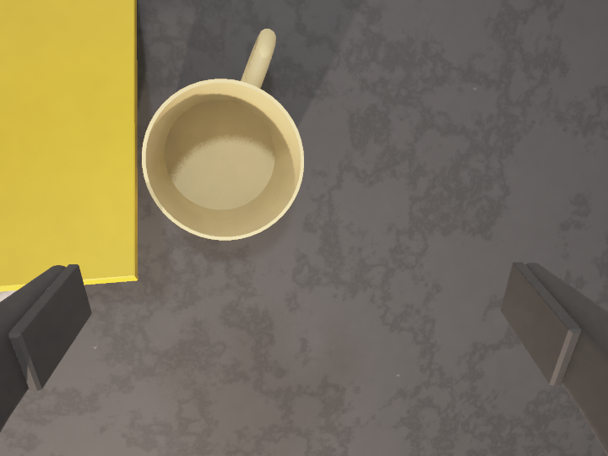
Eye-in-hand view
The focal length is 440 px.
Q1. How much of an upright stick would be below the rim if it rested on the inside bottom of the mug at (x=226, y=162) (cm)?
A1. ~7.2 centimetres

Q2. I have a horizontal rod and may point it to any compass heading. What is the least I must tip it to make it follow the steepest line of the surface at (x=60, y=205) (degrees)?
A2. ~32°

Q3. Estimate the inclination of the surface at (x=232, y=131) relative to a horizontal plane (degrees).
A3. ~0°

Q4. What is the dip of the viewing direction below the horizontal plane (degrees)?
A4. ~73°

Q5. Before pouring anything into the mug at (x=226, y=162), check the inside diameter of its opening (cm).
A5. ~8.3 centimetres

